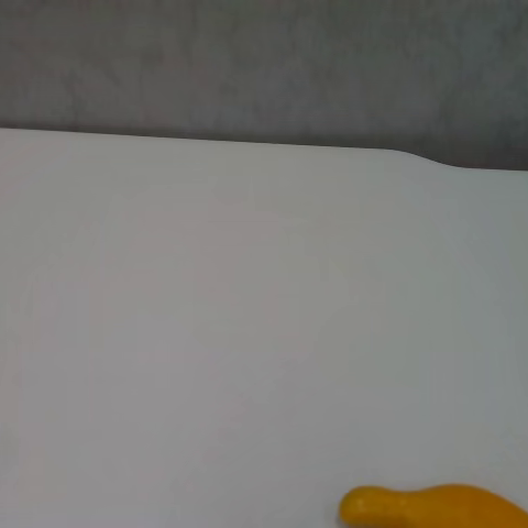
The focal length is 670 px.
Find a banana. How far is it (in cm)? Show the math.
Position in the image: (442, 507)
Opposite edges: (339, 506), (518, 506)
Apparent span = 518 - 339 = 179 px
True span ≈ 7.0 cm
Distance = focal length * true span / apparent span = 670 * 7.0 / 179 = 26.2 cm
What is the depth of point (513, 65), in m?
0.502
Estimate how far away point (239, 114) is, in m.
0.526
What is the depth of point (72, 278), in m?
0.394
